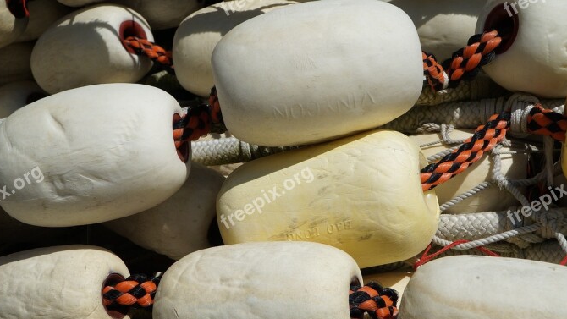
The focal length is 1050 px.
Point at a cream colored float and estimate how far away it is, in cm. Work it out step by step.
Position in the image: (336, 197)
Edge pixels: (217, 202), (435, 197)
Apparent span = sqrt((435 - 217)**2 + (202 - 197)**2) = 218 px
Actual span ~ 13.6 cm
Depth = focal length * actual span / apparent span = 1050 * 13.6 / 218 = 65.5 cm
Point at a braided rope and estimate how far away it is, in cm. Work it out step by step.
Position in the image: (466, 151)
Edge pixels: (422, 186), (509, 118)
Apparent span = sqrt((509 - 422)**2 + (186 - 118)**2) = 110 px
Actual span ~ 7.3 cm
Depth = focal length * actual span / apparent span = 1050 * 7.3 / 110 = 69.7 cm
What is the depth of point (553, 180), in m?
0.710
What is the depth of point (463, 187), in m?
0.718
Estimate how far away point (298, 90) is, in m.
0.638
